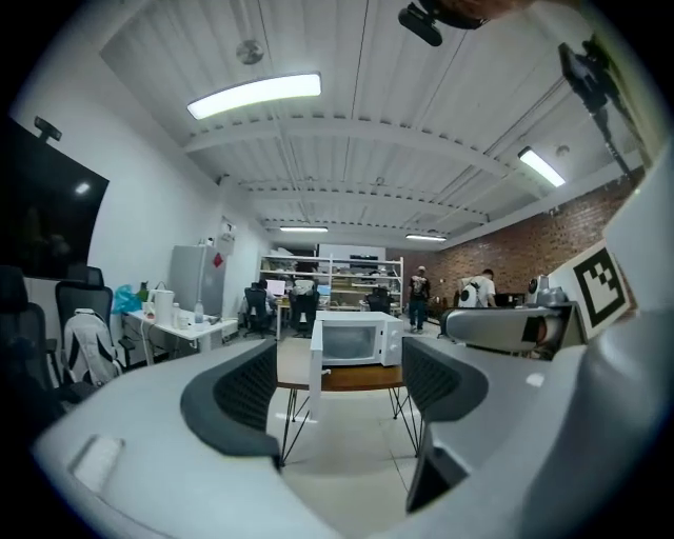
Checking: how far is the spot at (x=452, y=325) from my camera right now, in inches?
About 6.9 inches from the camera.
